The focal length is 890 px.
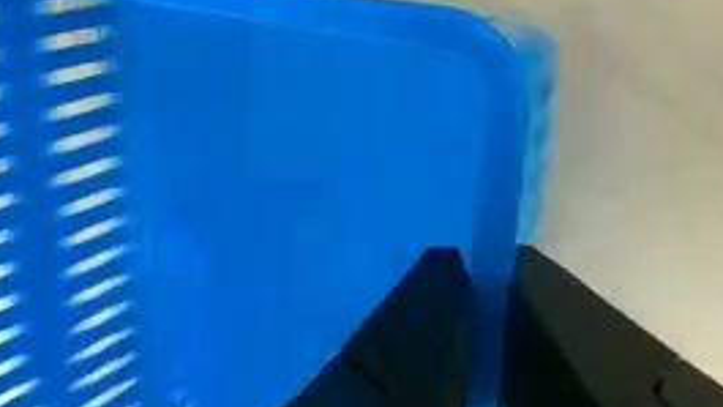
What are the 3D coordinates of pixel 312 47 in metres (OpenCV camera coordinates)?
(-0.009, -0.028, 0.160)

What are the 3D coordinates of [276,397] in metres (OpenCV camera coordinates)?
(-0.018, 0.041, 0.194)

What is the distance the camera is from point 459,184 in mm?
153

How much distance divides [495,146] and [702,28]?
64 millimetres

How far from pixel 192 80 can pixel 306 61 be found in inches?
1.07

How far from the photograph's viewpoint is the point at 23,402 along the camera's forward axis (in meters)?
0.18

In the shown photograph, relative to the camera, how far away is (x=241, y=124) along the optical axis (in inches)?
6.82

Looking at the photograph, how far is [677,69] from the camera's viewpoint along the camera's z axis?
0.454ft

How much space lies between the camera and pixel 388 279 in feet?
0.55

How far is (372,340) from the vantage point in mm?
79

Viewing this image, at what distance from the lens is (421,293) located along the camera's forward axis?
9.0 cm

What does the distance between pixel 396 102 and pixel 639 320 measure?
57 millimetres

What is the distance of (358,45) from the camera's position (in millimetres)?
155

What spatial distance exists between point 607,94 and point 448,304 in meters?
0.07

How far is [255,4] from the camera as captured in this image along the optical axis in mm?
96

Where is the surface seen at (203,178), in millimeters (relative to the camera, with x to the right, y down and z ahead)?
(-32, -5, 183)

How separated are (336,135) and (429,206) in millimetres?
22

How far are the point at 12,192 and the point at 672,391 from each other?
137 mm
